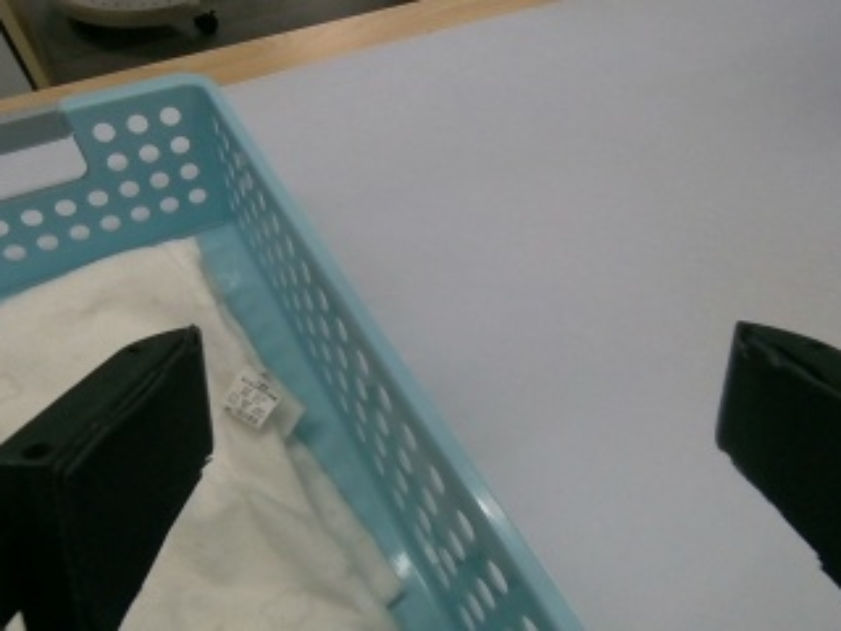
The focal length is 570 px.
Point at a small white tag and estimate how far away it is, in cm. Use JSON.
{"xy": [253, 400], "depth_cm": 21.5}
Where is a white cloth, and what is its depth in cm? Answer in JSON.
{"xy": [272, 563], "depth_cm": 19.1}
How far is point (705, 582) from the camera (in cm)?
21.1
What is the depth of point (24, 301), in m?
0.220
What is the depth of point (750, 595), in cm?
20.8
